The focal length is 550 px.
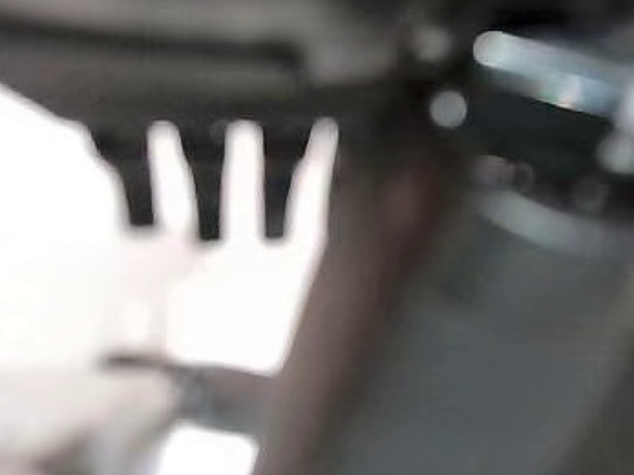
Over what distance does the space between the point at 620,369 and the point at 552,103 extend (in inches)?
8.09

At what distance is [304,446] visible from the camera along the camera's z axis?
71mm

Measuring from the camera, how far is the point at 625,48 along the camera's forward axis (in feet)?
0.180

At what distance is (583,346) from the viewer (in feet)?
0.178

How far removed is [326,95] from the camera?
0.200ft

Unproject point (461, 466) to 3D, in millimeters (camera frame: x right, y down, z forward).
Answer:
(16, 26, 62)

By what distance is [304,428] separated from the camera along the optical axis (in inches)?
2.77

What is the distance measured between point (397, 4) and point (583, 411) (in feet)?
0.147

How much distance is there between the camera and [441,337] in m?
0.055

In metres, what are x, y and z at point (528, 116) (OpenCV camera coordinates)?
(0.019, -0.011, 0.054)

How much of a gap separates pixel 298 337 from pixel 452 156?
0.106ft

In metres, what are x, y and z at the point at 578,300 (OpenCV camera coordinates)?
(0.023, 0.006, 0.051)

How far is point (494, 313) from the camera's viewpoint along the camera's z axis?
0.172ft

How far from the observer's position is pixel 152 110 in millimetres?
65

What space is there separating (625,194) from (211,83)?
0.040 meters

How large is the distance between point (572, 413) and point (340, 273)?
2.8 centimetres

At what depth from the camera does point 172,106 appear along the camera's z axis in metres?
0.064

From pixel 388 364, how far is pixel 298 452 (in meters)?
0.022
